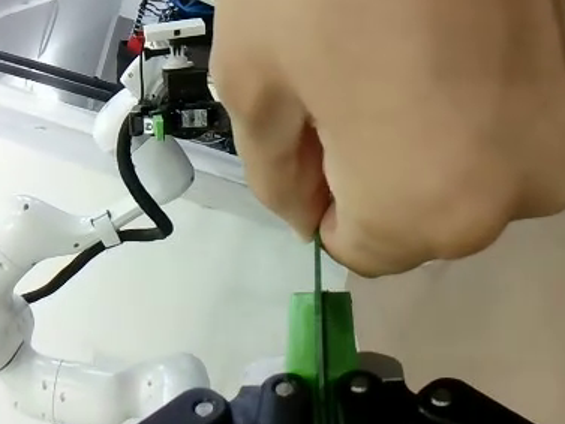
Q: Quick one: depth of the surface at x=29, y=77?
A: 194 centimetres.
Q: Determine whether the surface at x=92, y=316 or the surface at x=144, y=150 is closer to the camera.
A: The surface at x=144, y=150.
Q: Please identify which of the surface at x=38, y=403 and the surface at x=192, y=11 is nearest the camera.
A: The surface at x=38, y=403.
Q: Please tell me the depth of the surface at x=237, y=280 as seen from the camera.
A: 195 centimetres.
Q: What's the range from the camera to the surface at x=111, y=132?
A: 74 centimetres.
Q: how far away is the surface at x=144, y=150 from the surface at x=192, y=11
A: 109 centimetres.
